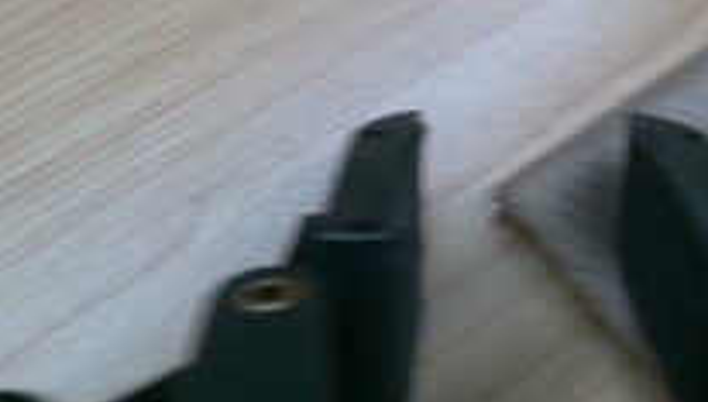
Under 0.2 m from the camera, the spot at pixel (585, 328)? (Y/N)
Y
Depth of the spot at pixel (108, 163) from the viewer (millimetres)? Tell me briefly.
Along the camera's viewing axis, the spot at pixel (108, 163) is 120 mm out.
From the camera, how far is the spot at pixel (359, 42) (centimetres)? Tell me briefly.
From the viewpoint of this photo, the spot at pixel (359, 42) is 12.5 cm away.
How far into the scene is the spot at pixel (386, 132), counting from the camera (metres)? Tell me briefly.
The range from the camera to the spot at pixel (386, 132) is 0.094 m.
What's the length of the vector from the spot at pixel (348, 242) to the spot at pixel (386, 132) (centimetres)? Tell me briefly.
distance from the spot at pixel (348, 242) to the spot at pixel (386, 132) is roughly 2.4 cm
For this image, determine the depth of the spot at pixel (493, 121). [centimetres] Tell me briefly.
The spot at pixel (493, 121) appears at a camera distance of 11.8 cm.
